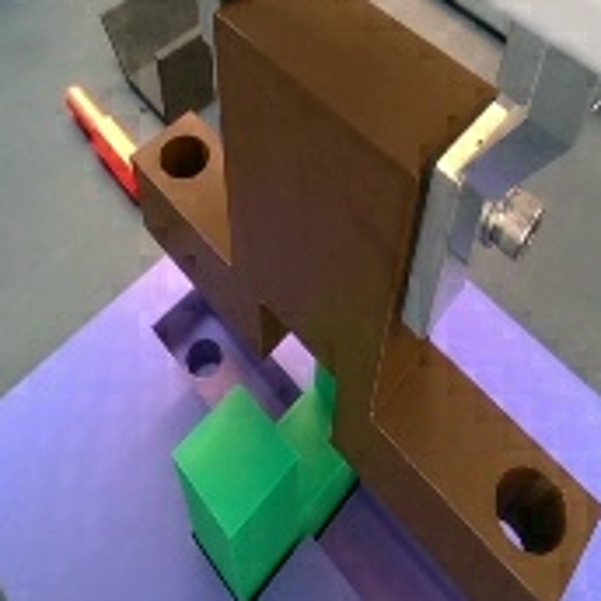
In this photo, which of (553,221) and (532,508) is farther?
(553,221)

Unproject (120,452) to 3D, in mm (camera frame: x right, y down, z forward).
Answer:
(-79, 50, 238)

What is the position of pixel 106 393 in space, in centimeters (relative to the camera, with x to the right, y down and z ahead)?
(-9.0, 3.2, 25.1)

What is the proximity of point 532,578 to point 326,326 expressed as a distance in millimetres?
77

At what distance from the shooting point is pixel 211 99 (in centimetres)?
43.0

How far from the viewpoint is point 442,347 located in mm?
267

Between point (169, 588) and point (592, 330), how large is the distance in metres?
0.27

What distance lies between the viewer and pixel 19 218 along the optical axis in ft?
1.23

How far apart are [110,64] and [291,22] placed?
368 millimetres

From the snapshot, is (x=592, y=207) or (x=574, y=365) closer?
(x=574, y=365)

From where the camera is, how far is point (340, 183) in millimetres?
130

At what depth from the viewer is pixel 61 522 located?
0.728 ft

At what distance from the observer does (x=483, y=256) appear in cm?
36.5

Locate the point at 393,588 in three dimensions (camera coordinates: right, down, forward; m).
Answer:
(0.040, 0.093, 0.233)

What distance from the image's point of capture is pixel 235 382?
278 millimetres

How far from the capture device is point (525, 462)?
0.540 feet

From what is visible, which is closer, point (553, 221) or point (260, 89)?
point (260, 89)

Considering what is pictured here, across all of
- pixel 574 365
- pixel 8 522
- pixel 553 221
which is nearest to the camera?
pixel 8 522

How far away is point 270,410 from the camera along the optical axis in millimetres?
273

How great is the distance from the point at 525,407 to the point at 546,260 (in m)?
0.14

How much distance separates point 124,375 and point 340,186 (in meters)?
0.16

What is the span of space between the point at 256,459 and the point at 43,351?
0.20 m

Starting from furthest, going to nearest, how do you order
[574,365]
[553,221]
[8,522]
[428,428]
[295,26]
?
[553,221]
[574,365]
[8,522]
[428,428]
[295,26]
